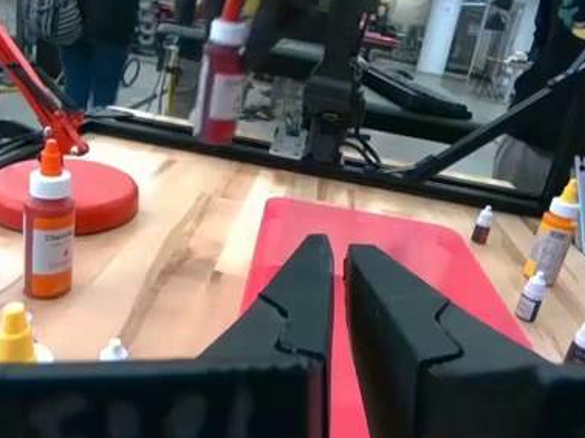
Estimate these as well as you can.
State the lateral offset of the orange bottle near [48, 220] with respect to the gripper tips.
Answer:
Left: 7.5 inches.
Is the fingertip distance to the red tray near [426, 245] shorter than 10 inches? Answer yes or no.
Answer:
No.
